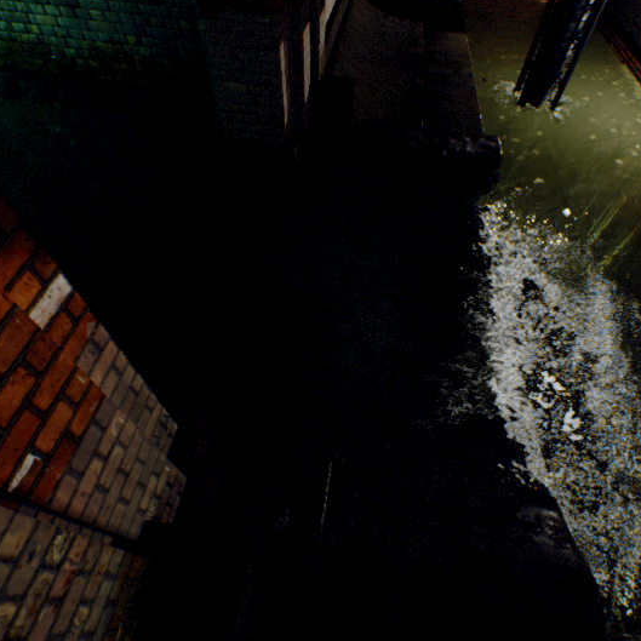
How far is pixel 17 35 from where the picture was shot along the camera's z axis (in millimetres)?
4595

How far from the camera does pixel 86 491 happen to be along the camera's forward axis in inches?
50.5

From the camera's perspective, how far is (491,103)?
50.8 ft

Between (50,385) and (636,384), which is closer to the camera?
(50,385)

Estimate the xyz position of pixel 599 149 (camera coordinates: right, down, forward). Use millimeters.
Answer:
(7747, -4680, 10588)

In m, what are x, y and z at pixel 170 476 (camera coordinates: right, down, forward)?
(-0.73, 0.77, 1.90)

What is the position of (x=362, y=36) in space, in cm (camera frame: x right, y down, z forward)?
(71, -448, 642)

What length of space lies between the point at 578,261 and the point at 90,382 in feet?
39.5

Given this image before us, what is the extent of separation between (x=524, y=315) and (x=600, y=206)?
3.64 metres

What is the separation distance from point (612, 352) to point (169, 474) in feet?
34.7

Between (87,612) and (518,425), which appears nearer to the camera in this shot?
(87,612)

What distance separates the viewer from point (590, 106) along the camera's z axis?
11389mm

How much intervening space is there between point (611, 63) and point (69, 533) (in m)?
15.0

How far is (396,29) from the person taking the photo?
714 centimetres

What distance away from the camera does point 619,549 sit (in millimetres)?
6759

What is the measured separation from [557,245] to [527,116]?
3.97m

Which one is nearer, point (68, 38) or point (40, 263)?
point (40, 263)

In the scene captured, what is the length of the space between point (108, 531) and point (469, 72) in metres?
7.71

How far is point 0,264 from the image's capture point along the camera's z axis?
1095mm

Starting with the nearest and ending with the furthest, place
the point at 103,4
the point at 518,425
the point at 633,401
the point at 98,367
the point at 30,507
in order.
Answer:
the point at 30,507
the point at 98,367
the point at 518,425
the point at 103,4
the point at 633,401

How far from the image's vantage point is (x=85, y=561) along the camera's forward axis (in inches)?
46.0

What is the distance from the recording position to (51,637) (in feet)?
3.46

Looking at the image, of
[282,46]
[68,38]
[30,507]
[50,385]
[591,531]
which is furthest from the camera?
[591,531]
